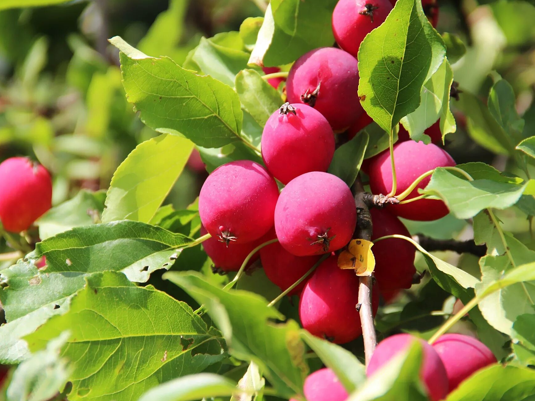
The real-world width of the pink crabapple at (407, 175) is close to 2.6 centimetres.
